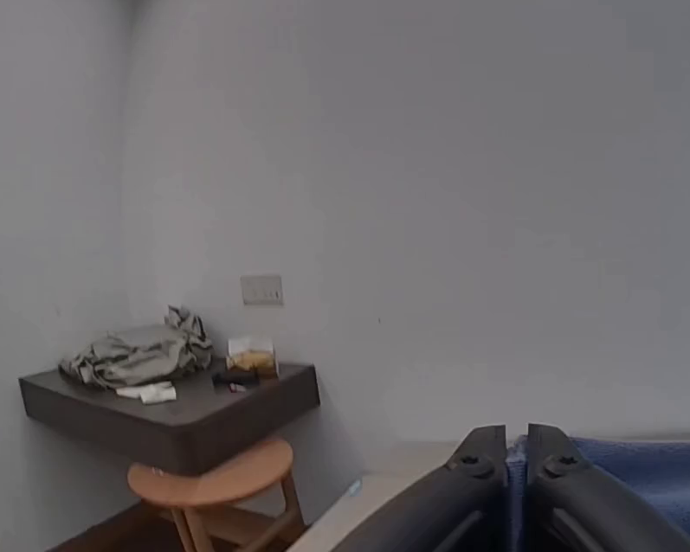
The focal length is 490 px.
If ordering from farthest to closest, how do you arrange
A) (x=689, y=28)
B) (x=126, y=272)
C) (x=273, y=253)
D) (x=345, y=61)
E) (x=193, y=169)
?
(x=126, y=272) > (x=193, y=169) > (x=273, y=253) > (x=345, y=61) > (x=689, y=28)

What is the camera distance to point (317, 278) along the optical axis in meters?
1.614

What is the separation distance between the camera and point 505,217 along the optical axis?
1297 millimetres

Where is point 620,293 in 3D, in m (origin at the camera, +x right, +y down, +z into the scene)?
(0.720, 0.060, 1.160)

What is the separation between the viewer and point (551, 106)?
120.2 centimetres

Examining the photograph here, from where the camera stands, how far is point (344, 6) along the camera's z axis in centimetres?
149.6

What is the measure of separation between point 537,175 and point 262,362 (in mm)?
990

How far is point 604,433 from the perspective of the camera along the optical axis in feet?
3.981

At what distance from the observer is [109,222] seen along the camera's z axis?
2030 millimetres

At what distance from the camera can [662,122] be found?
1.054 metres

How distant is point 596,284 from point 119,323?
1873mm

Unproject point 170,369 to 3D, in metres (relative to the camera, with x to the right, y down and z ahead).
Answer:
(-0.562, 0.295, 1.527)

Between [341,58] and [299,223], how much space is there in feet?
1.811

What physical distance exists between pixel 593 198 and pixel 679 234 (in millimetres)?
255

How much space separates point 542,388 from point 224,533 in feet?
4.439

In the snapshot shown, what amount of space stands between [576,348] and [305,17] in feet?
4.567

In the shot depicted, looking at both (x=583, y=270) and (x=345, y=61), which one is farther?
(x=345, y=61)

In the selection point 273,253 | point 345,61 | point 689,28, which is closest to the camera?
point 689,28

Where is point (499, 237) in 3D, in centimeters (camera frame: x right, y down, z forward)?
(42.3, -10.5, 131.1)

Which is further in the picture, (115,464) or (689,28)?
(115,464)

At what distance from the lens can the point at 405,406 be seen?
1508 mm

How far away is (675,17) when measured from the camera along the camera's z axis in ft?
3.261

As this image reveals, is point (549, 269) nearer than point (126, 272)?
Yes
